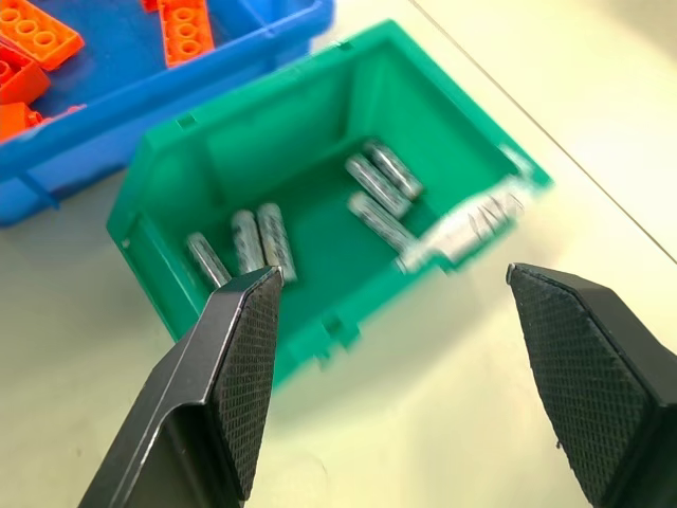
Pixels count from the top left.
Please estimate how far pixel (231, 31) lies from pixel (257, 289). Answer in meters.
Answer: 0.267
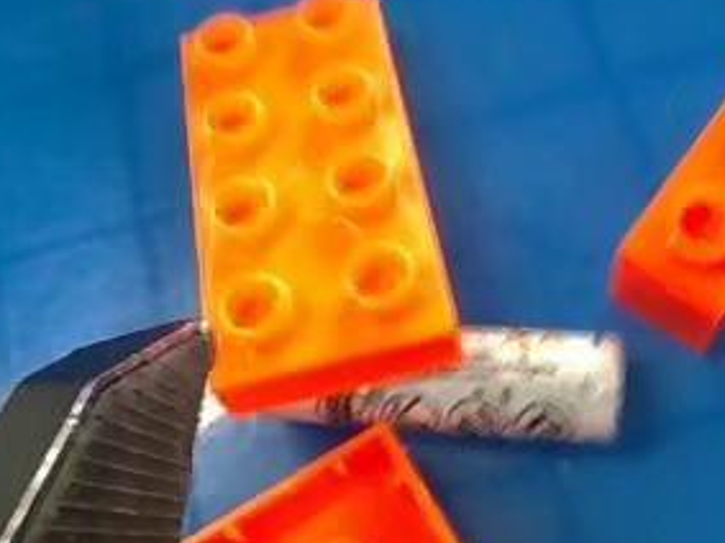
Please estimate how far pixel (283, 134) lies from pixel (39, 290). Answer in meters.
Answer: 0.046
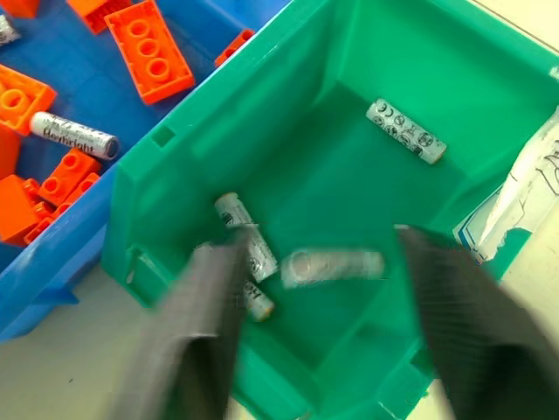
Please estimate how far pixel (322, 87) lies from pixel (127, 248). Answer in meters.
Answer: 0.146
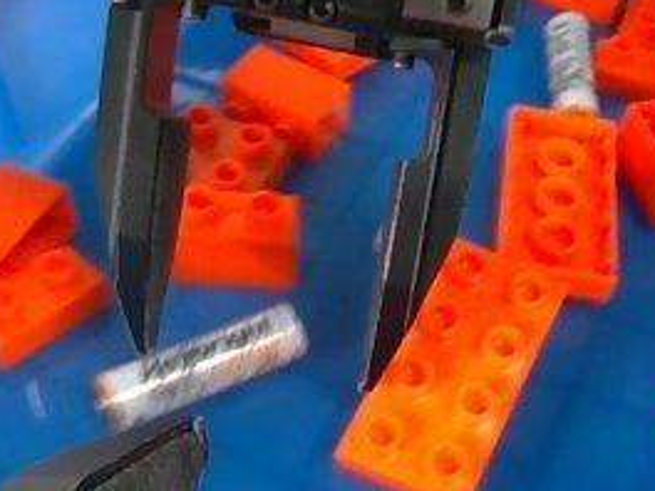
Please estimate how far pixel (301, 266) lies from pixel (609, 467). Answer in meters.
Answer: 0.090
